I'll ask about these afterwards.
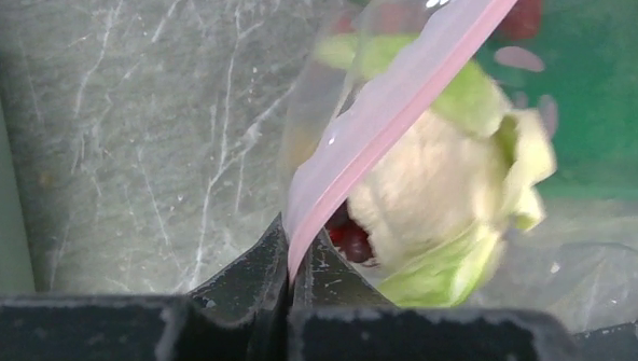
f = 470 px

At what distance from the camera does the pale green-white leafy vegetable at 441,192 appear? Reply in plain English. 7.3 inches, roughly.
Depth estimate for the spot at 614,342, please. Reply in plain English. Estimated at 19.5 inches.
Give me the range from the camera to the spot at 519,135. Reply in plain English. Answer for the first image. It's 7.3 inches away.
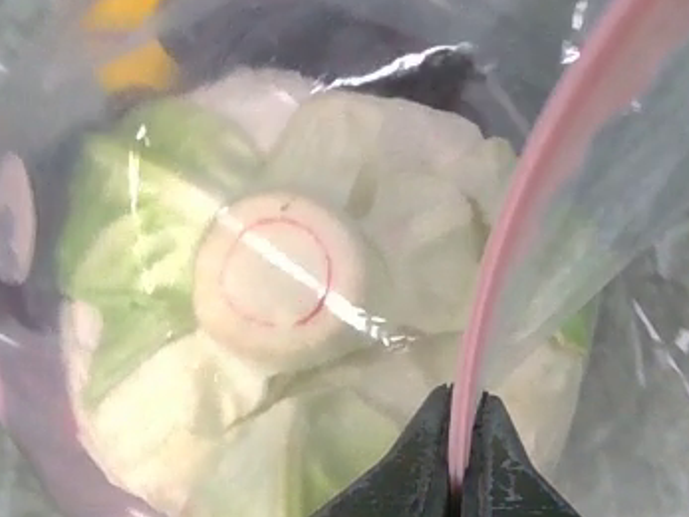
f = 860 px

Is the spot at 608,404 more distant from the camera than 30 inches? no
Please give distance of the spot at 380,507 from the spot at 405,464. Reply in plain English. approx 0.6 inches
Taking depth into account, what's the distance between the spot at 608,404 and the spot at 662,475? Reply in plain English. Approximately 1.3 inches.
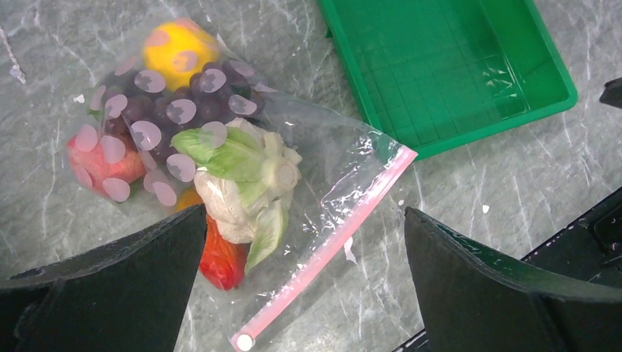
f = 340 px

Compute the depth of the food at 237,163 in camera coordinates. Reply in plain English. Estimated at 11.7 inches.
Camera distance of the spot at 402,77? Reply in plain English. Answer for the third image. It's roughly 17.1 inches from the lens.
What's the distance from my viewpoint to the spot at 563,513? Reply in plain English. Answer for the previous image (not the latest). It's roughly 3.5 inches from the lens.
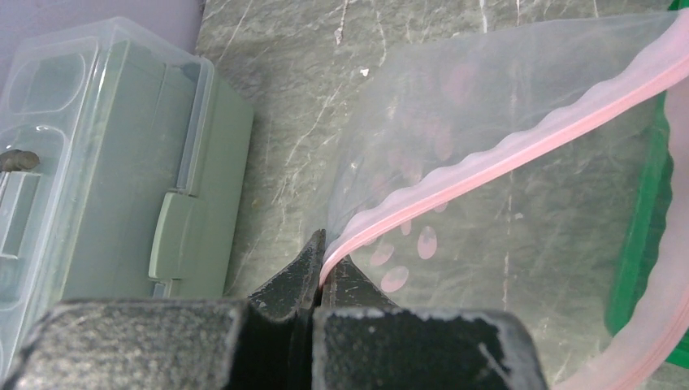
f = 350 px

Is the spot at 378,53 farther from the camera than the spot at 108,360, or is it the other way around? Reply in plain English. The spot at 378,53, by depth.
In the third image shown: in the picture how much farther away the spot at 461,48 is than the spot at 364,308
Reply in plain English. About 2.5 inches further away.
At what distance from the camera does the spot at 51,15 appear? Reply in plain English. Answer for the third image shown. Its depth is about 16.5 inches.
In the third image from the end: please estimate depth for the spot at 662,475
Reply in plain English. The camera is 11.7 inches from the spot at 662,475.
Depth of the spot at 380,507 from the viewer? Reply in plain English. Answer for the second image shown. Estimated at 3.6 inches.
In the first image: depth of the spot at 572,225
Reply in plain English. It's 19.1 inches away.
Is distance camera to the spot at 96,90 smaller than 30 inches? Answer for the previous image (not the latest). yes
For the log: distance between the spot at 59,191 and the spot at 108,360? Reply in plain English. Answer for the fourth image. approx 14.3 inches
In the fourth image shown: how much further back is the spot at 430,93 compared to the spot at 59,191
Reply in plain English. 4.6 inches behind.
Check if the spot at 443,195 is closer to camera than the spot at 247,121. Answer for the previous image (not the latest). no
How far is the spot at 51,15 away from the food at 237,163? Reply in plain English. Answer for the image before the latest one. It comes to 13.3 inches.
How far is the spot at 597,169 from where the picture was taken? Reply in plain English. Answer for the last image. 13.3 inches or so.
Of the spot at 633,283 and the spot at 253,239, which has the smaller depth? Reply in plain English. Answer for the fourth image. I'd say the spot at 633,283.
